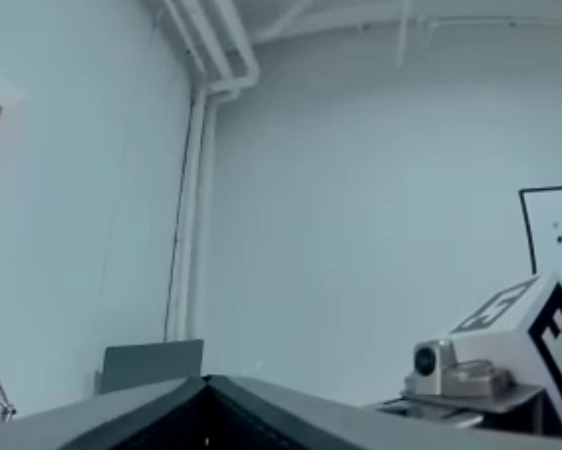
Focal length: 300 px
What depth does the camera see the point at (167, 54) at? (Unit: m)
1.66
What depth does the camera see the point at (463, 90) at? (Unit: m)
2.08
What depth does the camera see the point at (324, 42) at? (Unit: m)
2.37
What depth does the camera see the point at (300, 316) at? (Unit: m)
1.73
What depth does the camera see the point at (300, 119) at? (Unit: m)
2.14
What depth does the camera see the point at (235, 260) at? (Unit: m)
1.87
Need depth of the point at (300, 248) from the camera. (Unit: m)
1.86
